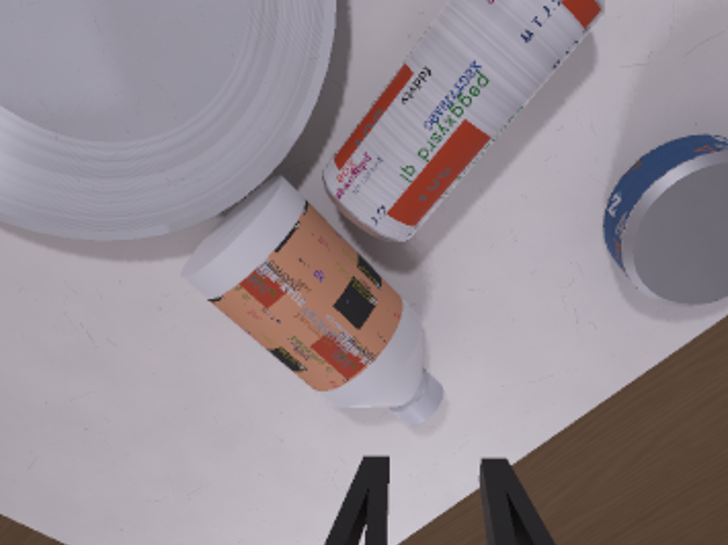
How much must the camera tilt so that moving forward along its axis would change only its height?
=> 29°
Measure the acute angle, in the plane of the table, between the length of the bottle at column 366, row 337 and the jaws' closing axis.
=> 51°
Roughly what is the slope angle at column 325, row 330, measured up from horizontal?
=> 15°
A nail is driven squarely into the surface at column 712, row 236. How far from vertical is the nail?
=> 0°
